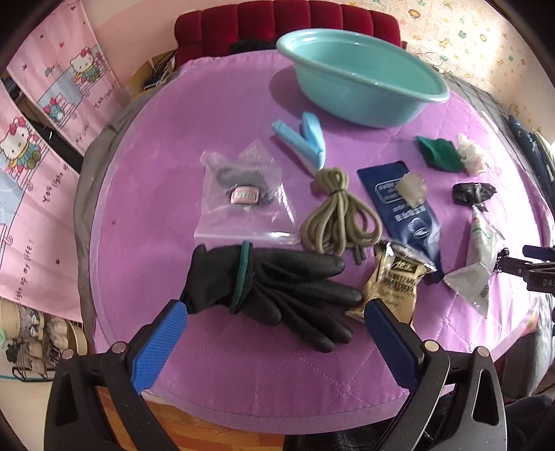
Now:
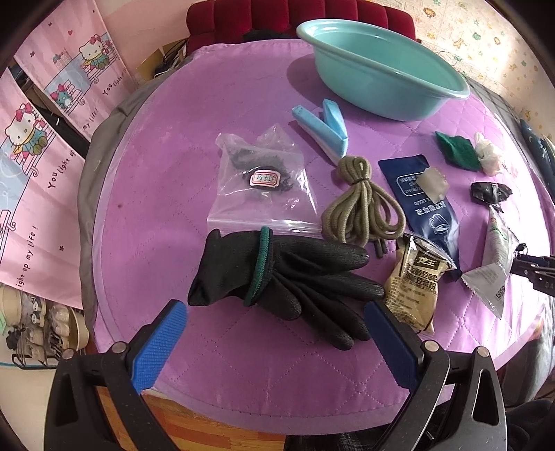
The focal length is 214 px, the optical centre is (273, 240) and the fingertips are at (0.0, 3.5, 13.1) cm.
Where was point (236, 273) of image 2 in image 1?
[219, 285]
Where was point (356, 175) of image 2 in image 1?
[332, 186]
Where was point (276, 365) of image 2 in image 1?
[264, 368]
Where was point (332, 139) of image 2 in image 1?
[309, 153]
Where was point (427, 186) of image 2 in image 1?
[406, 192]
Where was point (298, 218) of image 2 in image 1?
[278, 230]
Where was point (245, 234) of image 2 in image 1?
[227, 249]
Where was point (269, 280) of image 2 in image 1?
[250, 290]
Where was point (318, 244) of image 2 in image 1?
[295, 254]
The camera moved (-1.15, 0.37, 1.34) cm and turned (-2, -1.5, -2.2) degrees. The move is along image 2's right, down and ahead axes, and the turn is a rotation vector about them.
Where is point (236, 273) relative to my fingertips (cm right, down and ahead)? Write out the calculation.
Same point in image 1: (219, 285)
Lens distortion: too large to triangulate
Estimated depth ~ 14.1 cm
Right of the camera = (x - centre x) * depth / focal length = (236 - 273) * 14.1 / 214 = -2.4 cm
Down from the camera = (y - centre y) * depth / focal length = (273 - 240) * 14.1 / 214 = 2.2 cm
Offset = (right, down, depth) - fingertips = (-2.4, 2.2, 14.1) - (0.0, 3.5, 13.1) = (-2.4, -1.3, 1.0) cm
Between the fingers? maybe
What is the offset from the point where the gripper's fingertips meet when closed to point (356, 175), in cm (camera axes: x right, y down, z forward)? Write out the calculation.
Same point in image 1: (332, 186)
Lens distortion: too large to triangulate
Estimated depth ~ 17.9 cm
Right of the camera ~ 7.6 cm
Down from the camera ~ -5.9 cm
Offset = (right, down, depth) - fingertips = (7.6, -5.9, 17.9) - (0.0, 3.5, 13.1) = (7.6, -9.4, 4.8) cm
Between the fingers? no
